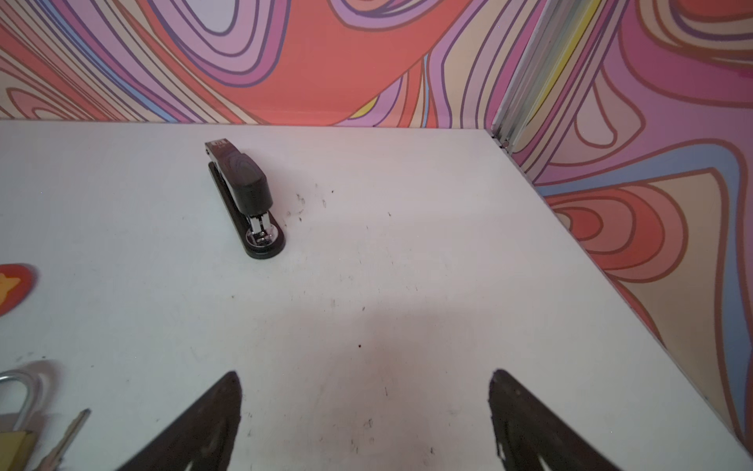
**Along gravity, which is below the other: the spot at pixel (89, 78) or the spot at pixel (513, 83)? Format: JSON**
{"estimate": "spot at pixel (89, 78)"}

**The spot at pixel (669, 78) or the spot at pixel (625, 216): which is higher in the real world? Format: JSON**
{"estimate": "spot at pixel (669, 78)"}

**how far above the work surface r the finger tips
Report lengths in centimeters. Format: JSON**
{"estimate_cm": 9.9}

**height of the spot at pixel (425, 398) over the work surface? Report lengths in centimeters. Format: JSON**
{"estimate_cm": 0.0}

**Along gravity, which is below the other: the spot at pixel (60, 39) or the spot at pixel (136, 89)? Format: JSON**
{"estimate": "spot at pixel (136, 89)"}

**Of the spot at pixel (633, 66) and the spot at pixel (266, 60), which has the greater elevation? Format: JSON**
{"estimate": "spot at pixel (633, 66)"}

